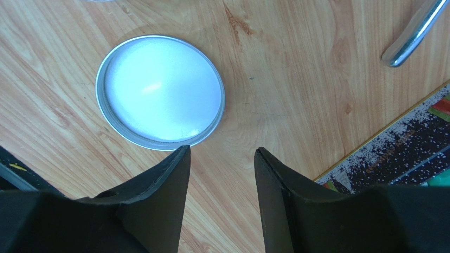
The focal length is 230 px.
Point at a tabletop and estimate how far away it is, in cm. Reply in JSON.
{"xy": [295, 63], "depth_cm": 15.9}
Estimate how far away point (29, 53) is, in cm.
14.2
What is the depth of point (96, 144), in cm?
18.2
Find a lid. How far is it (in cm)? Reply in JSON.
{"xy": [160, 90], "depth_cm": 16.0}
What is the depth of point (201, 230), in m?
0.254
